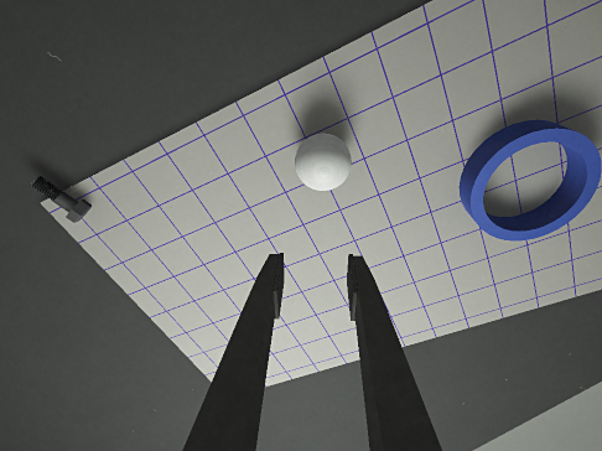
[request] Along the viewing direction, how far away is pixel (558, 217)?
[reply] 28.2 cm.
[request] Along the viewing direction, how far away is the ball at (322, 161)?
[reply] 24.1 cm.
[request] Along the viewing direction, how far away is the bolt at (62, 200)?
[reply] 29.2 cm.
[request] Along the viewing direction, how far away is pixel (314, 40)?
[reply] 24.1 cm.
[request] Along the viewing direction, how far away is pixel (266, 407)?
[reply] 46.6 cm.
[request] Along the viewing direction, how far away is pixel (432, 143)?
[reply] 27.5 cm.
